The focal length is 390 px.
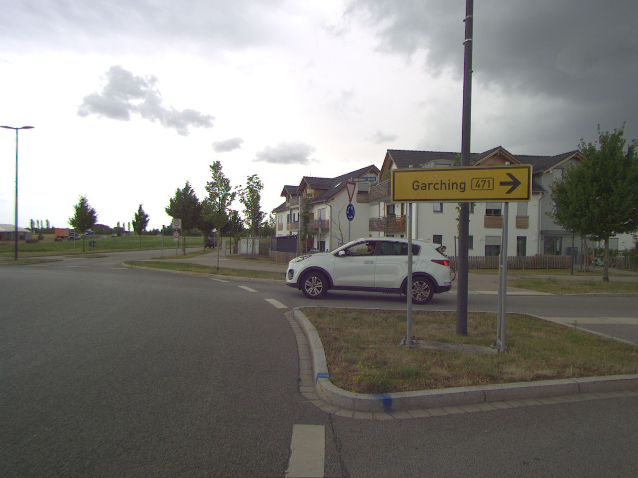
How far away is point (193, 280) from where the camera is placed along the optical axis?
43.3ft

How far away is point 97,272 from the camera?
1527cm

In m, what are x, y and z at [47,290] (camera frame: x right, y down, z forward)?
(-6.72, 1.23, 9.55)

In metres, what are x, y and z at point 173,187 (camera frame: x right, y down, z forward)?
(-13.87, -4.74, 37.04)

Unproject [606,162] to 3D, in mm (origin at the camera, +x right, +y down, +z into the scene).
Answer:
(12790, -3270, 17809)

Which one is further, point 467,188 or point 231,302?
point 231,302

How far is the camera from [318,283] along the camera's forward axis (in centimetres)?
1018

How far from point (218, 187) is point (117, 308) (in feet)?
41.0

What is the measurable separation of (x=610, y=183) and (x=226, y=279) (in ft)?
55.0

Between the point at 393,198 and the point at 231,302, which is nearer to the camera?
the point at 393,198

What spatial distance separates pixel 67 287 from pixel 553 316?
11.6m

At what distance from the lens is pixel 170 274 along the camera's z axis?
15.1 metres

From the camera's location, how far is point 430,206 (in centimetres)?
555

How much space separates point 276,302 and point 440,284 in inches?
164

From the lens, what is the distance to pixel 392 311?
25.7ft

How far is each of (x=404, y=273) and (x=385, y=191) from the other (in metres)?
4.87

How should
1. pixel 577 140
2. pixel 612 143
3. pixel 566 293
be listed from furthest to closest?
pixel 612 143
pixel 566 293
pixel 577 140

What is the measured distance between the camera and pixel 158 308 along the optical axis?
7.75m

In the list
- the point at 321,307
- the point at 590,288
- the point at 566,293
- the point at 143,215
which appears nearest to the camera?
the point at 321,307

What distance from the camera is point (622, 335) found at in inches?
257

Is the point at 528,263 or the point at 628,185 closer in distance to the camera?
the point at 628,185

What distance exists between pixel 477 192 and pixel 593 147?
17.2 m

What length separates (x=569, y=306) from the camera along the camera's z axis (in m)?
9.62
